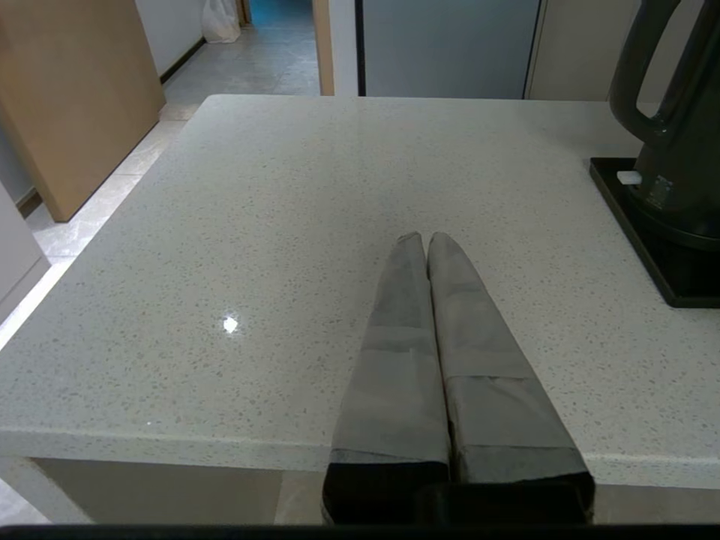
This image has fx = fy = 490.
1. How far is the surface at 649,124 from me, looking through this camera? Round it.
0.43 m.
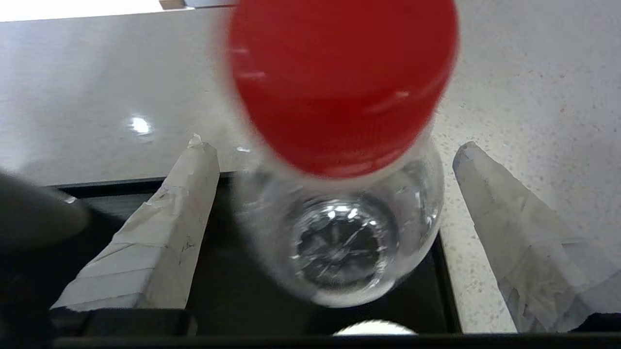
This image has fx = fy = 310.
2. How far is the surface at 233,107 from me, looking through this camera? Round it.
0.29 m.
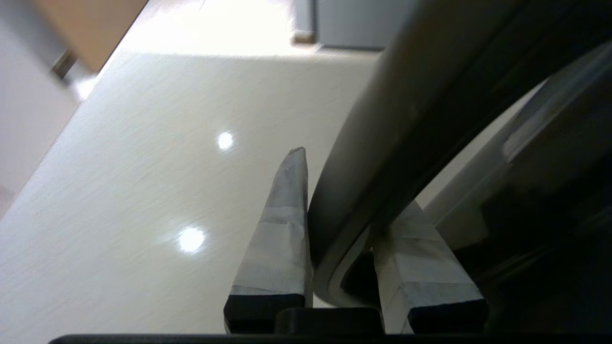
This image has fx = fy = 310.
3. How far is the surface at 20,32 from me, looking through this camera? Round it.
1.52 m.
